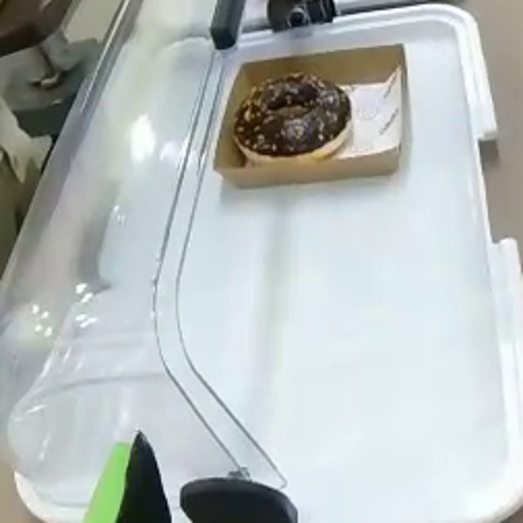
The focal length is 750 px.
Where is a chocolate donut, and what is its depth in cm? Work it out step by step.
Pixel: (292, 116)
Opposite edges: (235, 120), (351, 112)
Apparent size = √((351 − 235)² + (120 − 112)²) = 116 px
Real size ≈ 9.0 cm
Distance from the camera = focal length × real size / apparent size = 750 × 9.0 / 116 = 58.2 cm
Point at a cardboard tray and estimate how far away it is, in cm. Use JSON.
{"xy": [366, 65], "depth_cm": 61.0}
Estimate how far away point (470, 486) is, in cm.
37.2
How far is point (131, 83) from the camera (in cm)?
37.1
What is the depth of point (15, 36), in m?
0.523
